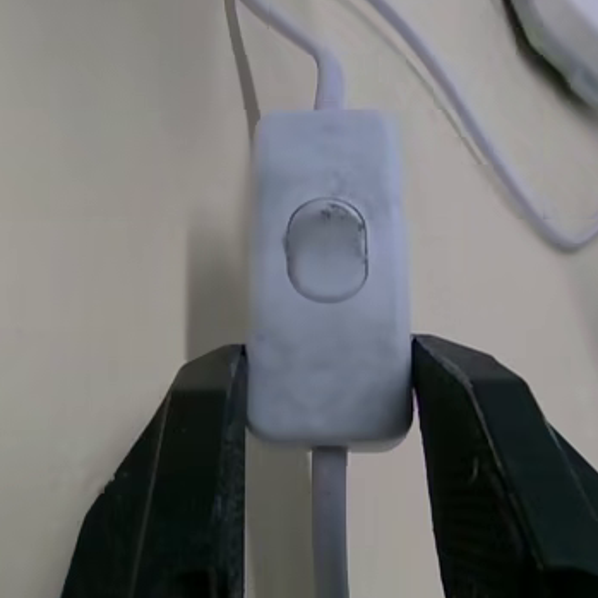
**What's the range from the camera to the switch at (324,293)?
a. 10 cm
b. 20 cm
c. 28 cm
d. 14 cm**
a. 10 cm

